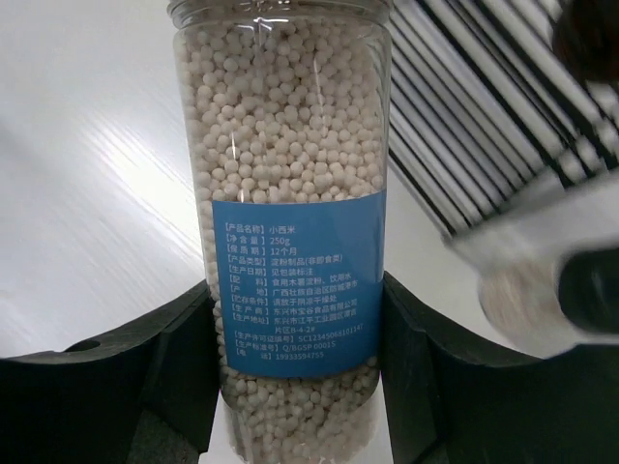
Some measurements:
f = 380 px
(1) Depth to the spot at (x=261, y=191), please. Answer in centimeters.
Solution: 9.2 centimeters.
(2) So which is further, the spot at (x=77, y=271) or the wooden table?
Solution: The camera can't see the wooden table from here.
